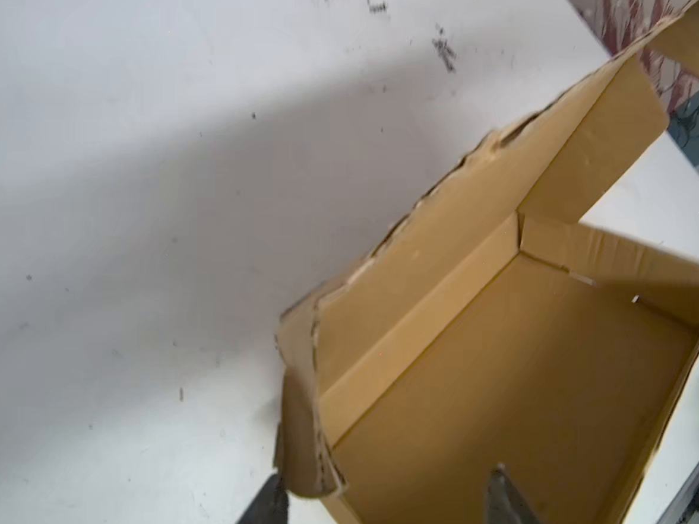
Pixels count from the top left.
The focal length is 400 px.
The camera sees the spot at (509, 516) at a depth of 8 cm.
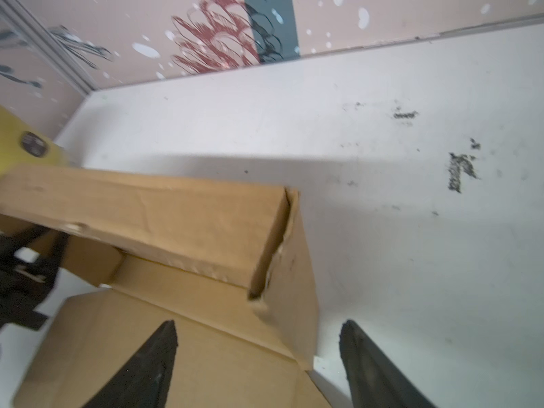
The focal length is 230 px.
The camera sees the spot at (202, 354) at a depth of 23 cm.
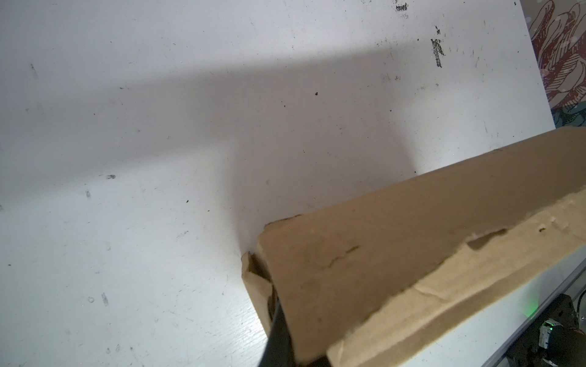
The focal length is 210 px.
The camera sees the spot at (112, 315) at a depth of 20 cm.
